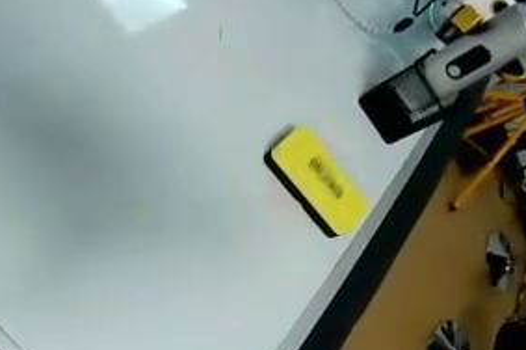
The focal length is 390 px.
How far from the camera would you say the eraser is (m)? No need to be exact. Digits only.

0.37

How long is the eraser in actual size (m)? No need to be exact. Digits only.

0.12

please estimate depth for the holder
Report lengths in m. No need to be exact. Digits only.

0.45

